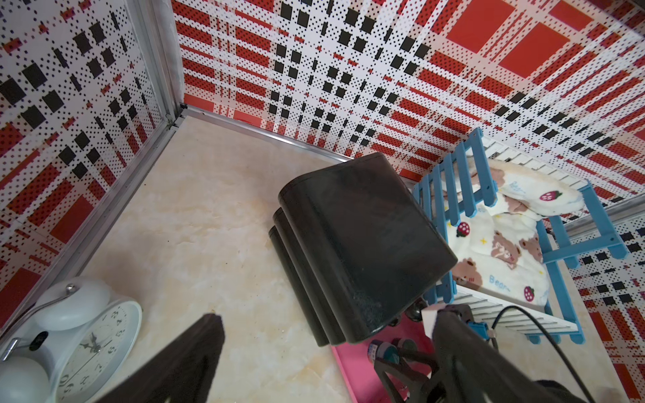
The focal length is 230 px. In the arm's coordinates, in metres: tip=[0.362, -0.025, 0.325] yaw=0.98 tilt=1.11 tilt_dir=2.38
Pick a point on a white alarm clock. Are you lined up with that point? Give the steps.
White alarm clock: pixel (70, 343)
Where the gripper would land if lowered straight down: (258, 358)
Error right in the image ≈ -0.178 m
Error up in the image ≈ 0.006 m
Image right, in the arm's axes = (cos(yaw), sin(yaw)) = (cos(0.98), sin(0.98)) = (0.557, 0.830)
Image up, in the arm's axes = (-sin(yaw), cos(yaw)) = (-0.830, 0.557)
Move = error right * image right + error up * image up = -0.178 * (0.557, 0.830) + 0.006 * (-0.830, 0.557) = (-0.104, -0.144) m
Goal = tip + move = (0.362, -0.025) + (-0.104, -0.144) = (0.258, -0.169) m
Length of the move = sqrt((-0.104)^2 + (-0.144)^2) = 0.178 m
Lined up (within 0.02 m)? 0.178 >= 0.02, so no
